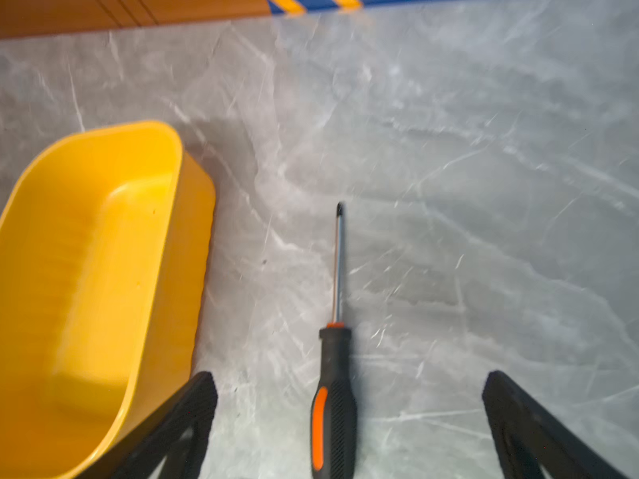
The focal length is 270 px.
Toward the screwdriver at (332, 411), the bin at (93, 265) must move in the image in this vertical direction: down.
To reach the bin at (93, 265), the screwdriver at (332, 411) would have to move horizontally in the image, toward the left.
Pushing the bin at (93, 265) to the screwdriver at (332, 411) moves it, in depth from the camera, closer
